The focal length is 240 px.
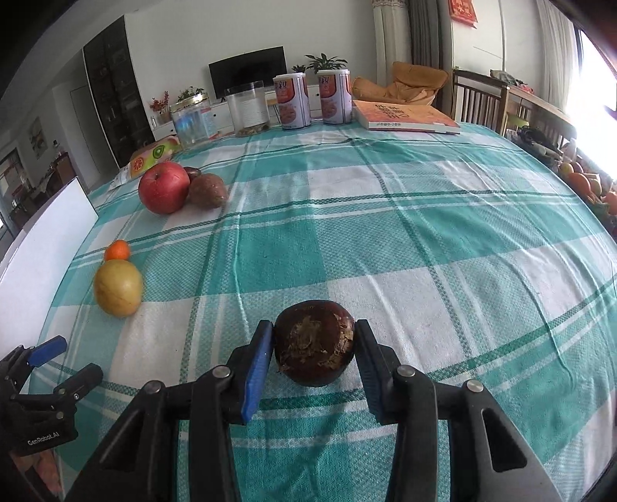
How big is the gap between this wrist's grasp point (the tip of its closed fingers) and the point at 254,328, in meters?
0.04

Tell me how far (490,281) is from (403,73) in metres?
2.39

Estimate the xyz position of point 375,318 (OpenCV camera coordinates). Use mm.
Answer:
(38, 32, 139)

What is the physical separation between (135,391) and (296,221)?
19.1cm

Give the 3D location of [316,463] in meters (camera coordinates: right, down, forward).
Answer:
(0.002, 0.096, 0.086)

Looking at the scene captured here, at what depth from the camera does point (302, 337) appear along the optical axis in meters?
0.10

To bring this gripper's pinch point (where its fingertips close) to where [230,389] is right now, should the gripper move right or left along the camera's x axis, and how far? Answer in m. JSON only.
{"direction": "left", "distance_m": 0.028}

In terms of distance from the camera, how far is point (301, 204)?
0.738 feet

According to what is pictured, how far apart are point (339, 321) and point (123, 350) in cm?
16.9

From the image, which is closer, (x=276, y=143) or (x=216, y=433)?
(x=216, y=433)

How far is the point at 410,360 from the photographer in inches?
4.60

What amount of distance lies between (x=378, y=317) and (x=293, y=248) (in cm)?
8.6

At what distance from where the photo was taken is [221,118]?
2.16m

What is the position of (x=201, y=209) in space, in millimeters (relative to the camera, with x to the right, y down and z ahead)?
(-128, -65, 249)

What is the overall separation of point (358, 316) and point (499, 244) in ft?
0.50

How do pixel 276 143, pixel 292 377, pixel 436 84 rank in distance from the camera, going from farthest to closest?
pixel 436 84 > pixel 276 143 > pixel 292 377

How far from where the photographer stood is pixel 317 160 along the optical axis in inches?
11.74

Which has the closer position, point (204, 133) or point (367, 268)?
point (367, 268)

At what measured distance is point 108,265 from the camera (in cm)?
13.9

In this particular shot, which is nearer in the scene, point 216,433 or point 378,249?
point 216,433

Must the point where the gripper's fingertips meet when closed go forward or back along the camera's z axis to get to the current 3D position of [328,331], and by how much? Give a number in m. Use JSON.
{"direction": "back", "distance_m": 0.028}

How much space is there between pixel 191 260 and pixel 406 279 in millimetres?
178

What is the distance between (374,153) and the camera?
0.30m

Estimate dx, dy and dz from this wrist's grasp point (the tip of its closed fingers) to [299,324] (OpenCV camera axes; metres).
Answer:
(-0.007, -0.010, -0.025)

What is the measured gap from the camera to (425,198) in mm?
217

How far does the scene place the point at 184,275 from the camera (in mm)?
183

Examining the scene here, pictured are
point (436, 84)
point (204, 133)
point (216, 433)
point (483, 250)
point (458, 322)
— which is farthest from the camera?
point (436, 84)
